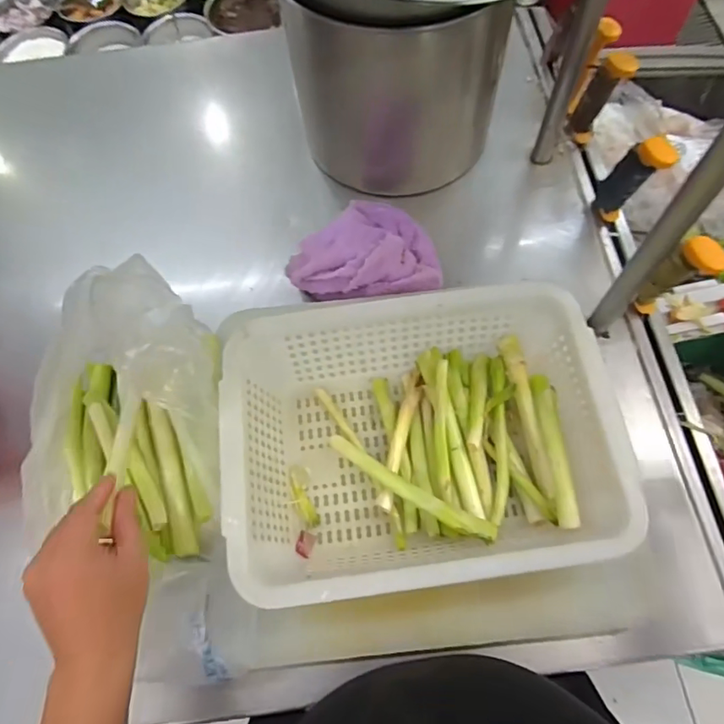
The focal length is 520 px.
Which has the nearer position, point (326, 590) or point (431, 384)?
point (326, 590)

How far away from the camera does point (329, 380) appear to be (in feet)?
1.728

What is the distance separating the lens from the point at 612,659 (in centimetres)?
48.1

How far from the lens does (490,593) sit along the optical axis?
450 millimetres

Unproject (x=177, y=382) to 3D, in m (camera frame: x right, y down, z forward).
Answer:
(-0.162, 0.018, 0.461)

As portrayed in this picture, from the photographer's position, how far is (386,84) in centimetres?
57.3

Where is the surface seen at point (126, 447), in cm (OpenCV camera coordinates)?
(-20.3, 7.4, 45.2)

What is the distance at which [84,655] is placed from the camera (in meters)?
0.336

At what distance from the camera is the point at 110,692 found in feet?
1.115

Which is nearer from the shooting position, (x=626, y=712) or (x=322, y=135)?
(x=322, y=135)

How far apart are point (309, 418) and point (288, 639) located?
196 mm

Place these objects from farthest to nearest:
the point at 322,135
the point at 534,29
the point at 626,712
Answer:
the point at 626,712
the point at 534,29
the point at 322,135

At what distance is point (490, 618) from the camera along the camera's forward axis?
448 mm

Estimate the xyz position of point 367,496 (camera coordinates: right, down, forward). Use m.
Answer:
(0.005, 0.126, 0.486)

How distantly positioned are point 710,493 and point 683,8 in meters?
2.000

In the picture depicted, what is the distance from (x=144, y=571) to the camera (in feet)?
1.234

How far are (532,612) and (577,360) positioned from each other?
226 mm

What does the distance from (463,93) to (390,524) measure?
47.8 centimetres

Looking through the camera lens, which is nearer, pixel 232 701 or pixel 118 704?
pixel 118 704

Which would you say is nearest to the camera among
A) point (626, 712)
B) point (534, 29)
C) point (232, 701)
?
point (232, 701)

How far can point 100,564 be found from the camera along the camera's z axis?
0.346 meters

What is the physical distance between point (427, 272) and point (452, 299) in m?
0.140

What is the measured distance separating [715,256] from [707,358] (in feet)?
2.125
